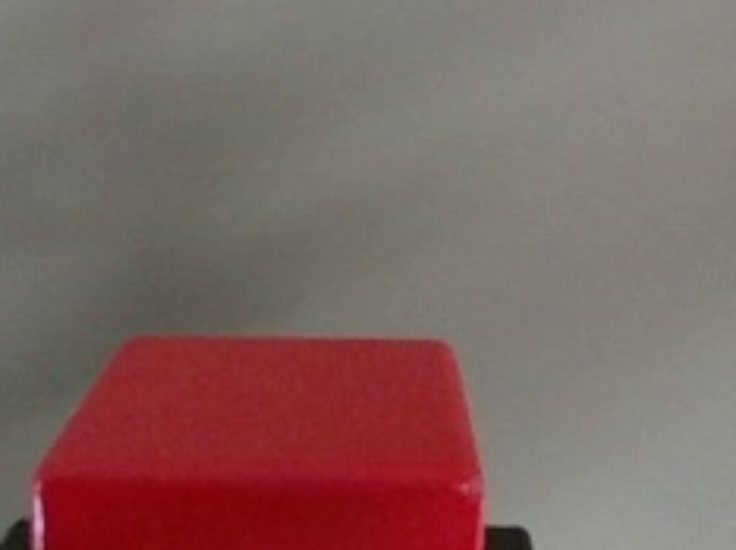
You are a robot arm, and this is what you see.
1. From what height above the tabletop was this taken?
It's 328 mm up.
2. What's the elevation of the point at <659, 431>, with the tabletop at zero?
Its height is 0 mm.
